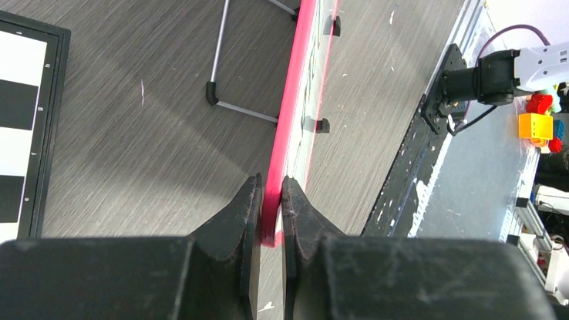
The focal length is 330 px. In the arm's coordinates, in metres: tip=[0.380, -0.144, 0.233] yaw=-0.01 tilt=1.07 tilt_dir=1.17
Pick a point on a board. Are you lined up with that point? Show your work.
Board: at (8, 49)
Spot straight below the gripper: (145, 174)
Error right in the image ≈ -0.110 m
Error up in the image ≈ 0.096 m
Image right, in the arm's axes = (cos(yaw), sin(yaw)) = (cos(-0.01), sin(-0.01)) = (1.000, -0.010)
Image up, in the arm's axes = (-sin(yaw), cos(yaw)) = (0.010, 1.000)
Move = error right × image right + error up × image up = -0.110 × (1.000, -0.010) + 0.096 × (0.010, 1.000) = (-0.109, 0.097) m
Goal = tip + move = (0.380, -0.144) + (-0.109, 0.097) = (0.271, -0.047) m
Length of the move = √((-0.109)² + 0.097²) = 0.146 m
Lined up (within 0.02 m)? 0.146 ≥ 0.02, so no
